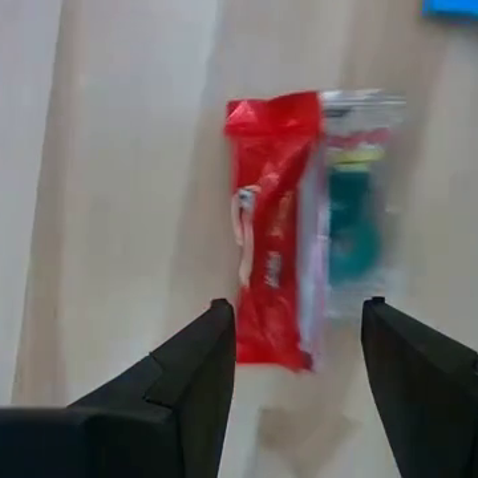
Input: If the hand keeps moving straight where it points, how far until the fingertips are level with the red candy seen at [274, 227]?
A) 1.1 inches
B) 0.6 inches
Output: A) 1.1 inches
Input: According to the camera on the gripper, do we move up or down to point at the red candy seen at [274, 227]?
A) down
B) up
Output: B) up
